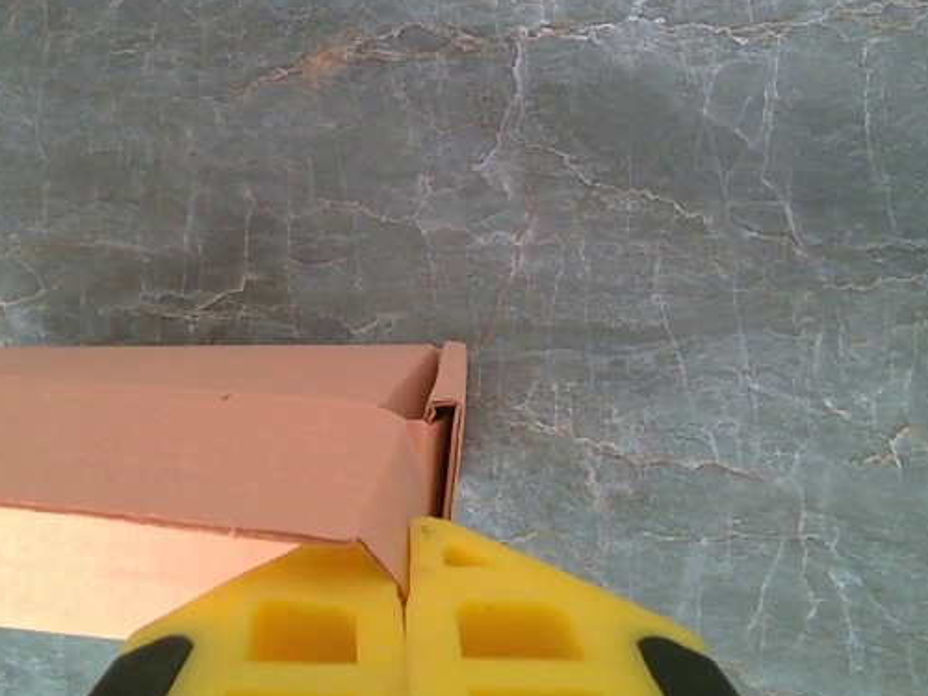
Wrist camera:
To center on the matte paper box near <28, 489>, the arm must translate left.
